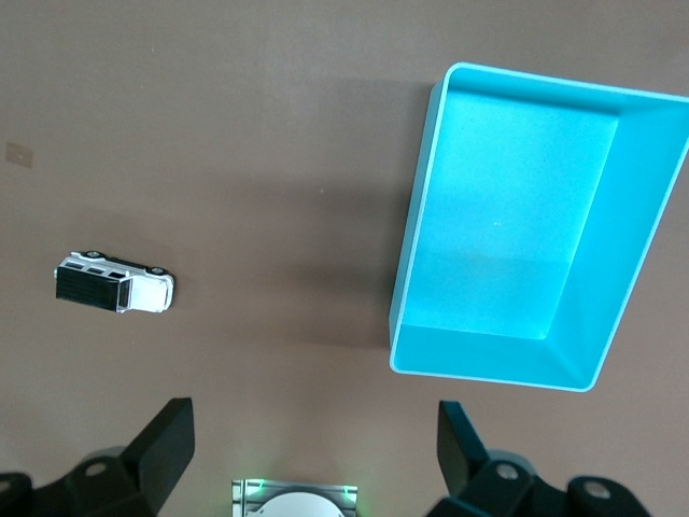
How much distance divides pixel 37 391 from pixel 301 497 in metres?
0.41

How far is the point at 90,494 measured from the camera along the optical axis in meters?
0.10

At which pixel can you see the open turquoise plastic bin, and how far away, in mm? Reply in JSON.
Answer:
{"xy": [645, 107], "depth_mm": 415}

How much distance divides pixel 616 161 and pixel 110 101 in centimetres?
57.5

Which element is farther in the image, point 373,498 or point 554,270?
point 373,498

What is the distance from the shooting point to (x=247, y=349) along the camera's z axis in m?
0.57

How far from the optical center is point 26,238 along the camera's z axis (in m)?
0.52

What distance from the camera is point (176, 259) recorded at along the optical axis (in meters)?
0.53

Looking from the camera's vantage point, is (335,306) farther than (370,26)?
Yes

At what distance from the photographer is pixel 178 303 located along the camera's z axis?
1.790 feet

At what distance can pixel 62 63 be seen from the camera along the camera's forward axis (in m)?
0.45

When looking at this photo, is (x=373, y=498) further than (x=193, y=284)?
Yes

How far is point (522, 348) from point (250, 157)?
1.372 feet

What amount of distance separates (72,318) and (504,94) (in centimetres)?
60.6

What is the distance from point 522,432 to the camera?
619mm

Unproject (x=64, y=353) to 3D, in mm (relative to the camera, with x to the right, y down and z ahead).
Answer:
(-390, 129, 569)

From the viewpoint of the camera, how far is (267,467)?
25.10 inches

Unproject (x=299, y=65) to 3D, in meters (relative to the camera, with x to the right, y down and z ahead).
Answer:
(-0.052, -0.212, 0.452)
